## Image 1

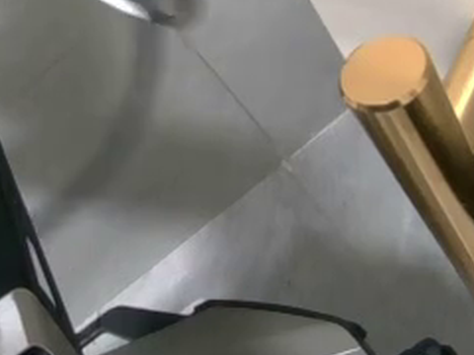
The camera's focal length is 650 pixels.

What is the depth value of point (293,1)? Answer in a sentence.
The depth at point (293,1) is 73.2 cm.

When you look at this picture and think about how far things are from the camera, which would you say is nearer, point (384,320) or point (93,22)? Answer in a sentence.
In the depth comparison of point (384,320) and point (93,22), the closer one is point (93,22).

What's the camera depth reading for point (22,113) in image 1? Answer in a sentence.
The depth of point (22,113) in image 1 is 68.2 cm.

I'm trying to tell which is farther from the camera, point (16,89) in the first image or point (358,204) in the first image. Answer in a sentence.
When point (16,89) in the first image and point (358,204) in the first image are compared by camera distance, the farther is point (358,204) in the first image.

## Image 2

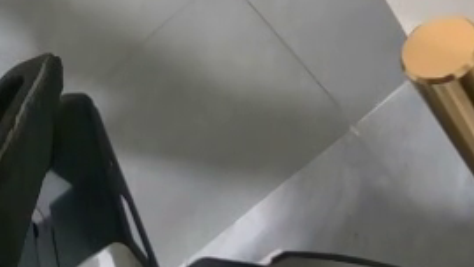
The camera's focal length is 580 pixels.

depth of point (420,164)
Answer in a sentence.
The photo places point (420,164) at a depth of 83.8 cm.

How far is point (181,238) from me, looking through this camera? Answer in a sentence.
The distance from the camera to point (181,238) is 94.0 cm.

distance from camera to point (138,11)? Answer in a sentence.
The range from the camera to point (138,11) is 64.7 cm.

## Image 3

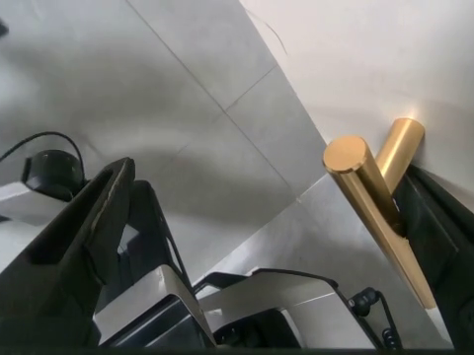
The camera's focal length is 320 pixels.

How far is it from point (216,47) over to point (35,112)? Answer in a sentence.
The direct distance between point (216,47) and point (35,112) works out to 33.2 cm.

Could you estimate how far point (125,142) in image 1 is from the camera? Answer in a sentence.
Seen from the camera, point (125,142) in image 1 lies at a depth of 77.0 cm.

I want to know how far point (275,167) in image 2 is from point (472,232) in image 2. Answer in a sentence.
A string stretched from point (275,167) in image 2 to point (472,232) in image 2 would measure 29.8 cm.

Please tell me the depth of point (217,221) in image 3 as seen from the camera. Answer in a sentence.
The photo places point (217,221) in image 3 at a depth of 84.4 cm.

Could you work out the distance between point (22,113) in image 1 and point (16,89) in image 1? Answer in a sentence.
The vector from point (22,113) in image 1 to point (16,89) in image 1 has a length of 3.2 cm.

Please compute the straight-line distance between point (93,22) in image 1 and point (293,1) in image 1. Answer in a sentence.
The straight-line distance between point (93,22) in image 1 and point (293,1) in image 1 is 23.3 cm.

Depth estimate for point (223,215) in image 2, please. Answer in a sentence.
Point (223,215) in image 2 is at a depth of 93.1 cm.

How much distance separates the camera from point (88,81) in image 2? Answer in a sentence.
In camera coordinates, point (88,81) in image 2 has a depth of 69.1 cm.

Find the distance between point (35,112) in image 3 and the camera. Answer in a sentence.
Point (35,112) in image 3 has a depth from the camera of 54.5 cm.

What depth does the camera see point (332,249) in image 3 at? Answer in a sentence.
Point (332,249) in image 3 lies at roughly 80.5 cm from the camera.

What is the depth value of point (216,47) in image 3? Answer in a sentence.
The camera sees point (216,47) in image 3 at a depth of 57.3 cm.

